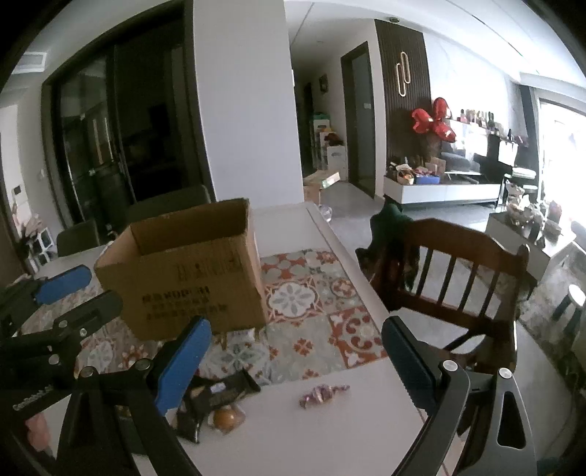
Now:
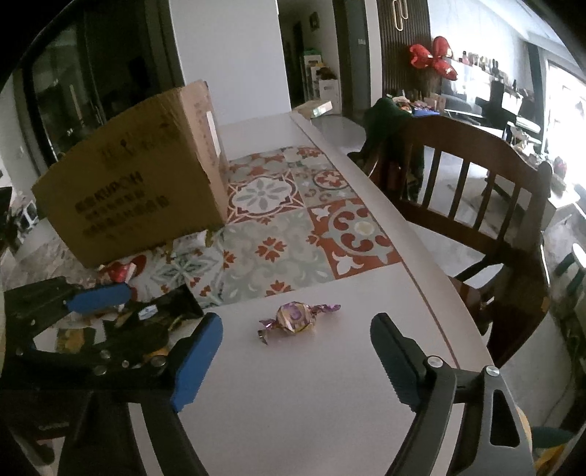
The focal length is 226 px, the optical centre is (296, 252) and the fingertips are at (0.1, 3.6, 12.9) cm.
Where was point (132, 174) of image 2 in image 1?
[202, 287]
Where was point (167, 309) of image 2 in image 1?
[234, 386]
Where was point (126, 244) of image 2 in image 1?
[181, 328]
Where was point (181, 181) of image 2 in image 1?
[240, 298]
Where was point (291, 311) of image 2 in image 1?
[321, 390]
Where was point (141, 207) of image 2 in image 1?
[204, 308]
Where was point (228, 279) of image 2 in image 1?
[274, 367]
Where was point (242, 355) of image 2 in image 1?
[290, 415]
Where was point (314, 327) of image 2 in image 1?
[333, 400]
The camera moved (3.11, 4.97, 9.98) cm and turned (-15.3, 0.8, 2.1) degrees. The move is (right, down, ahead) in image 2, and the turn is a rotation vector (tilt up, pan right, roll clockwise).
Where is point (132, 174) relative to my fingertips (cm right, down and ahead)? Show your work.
Same point in image 1: (202, 287)
Lens distortion: too large to triangulate
Depth ≈ 15.7 cm
Right of the camera ≈ -14.9 cm
Down from the camera ≈ -7.0 cm
Offset = (right, down, depth) - fingertips = (-14.9, -7.0, 15.7) - (0.1, 3.6, 12.9) = (-15.0, -10.6, 2.8) cm
If I closed now, would that point be between the fingertips? no
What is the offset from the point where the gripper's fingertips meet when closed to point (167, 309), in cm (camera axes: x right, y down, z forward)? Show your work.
Same point in image 1: (234, 386)
Lens distortion: too large to triangulate
Depth ≈ 15.6 cm
Right of the camera ≈ -10.3 cm
Down from the camera ≈ 4.6 cm
Offset = (right, down, depth) - fingertips = (-10.3, 4.6, 15.6) - (0.1, 3.6, 12.9) = (-10.4, 1.0, 2.7) cm
If I closed now, would that point be between the fingertips? no
